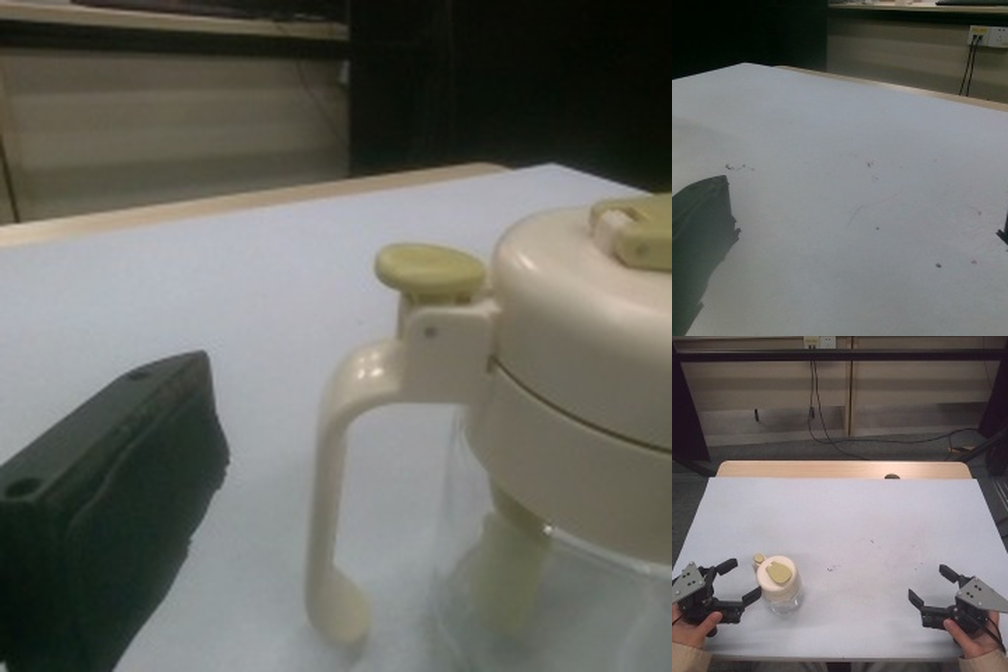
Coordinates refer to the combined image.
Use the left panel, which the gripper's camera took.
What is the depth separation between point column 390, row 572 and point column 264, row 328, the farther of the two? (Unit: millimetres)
136 millimetres.

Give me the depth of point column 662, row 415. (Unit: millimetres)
95 millimetres.

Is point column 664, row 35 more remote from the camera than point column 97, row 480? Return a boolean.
True

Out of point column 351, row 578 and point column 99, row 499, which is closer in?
Point column 99, row 499.

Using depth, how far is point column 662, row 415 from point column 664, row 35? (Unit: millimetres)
976 millimetres.

